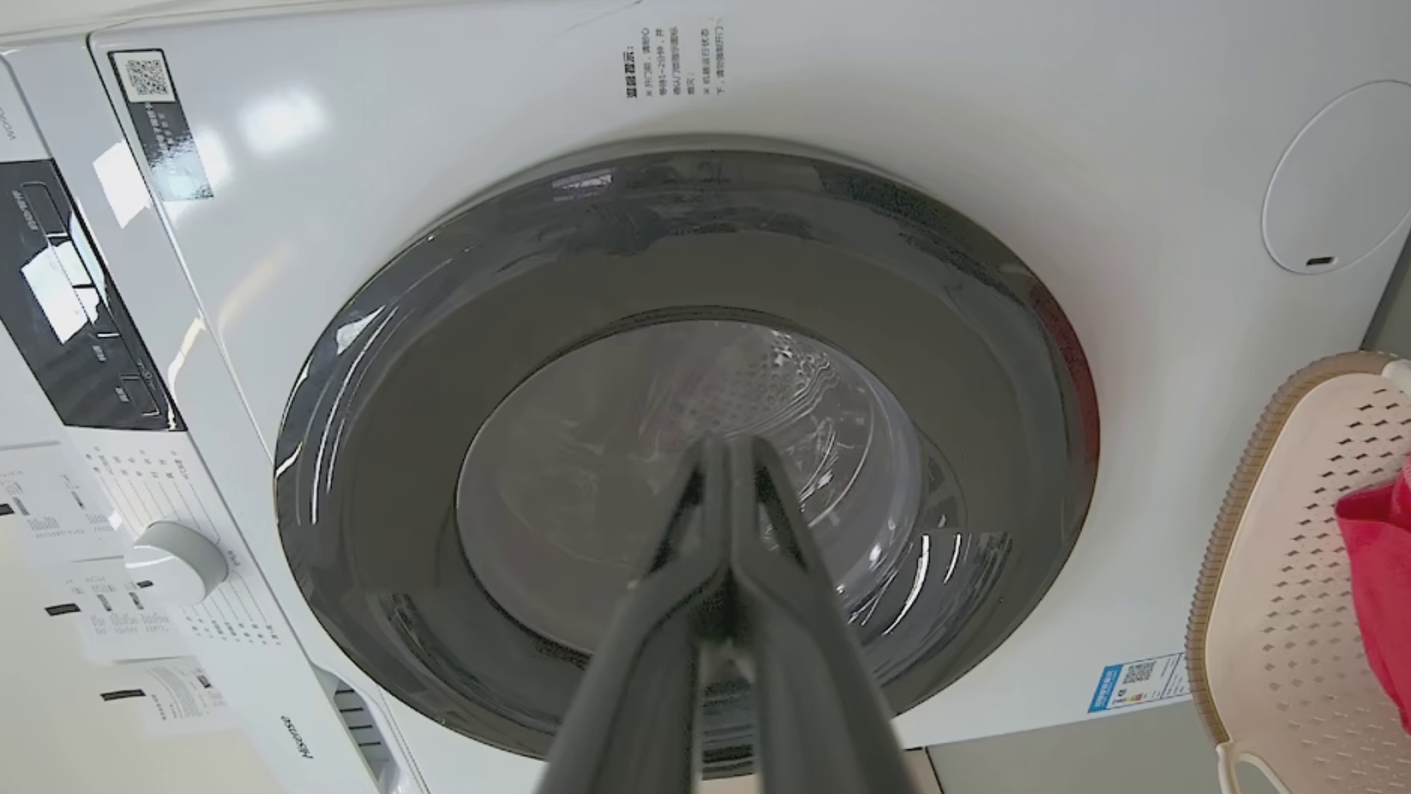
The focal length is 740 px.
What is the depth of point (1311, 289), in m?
0.474
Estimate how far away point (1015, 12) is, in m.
0.375
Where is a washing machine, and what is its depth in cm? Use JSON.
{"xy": [933, 211], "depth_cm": 37.5}
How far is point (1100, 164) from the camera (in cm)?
41.7
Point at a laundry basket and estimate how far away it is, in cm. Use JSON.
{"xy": [1300, 712], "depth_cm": 49.1}
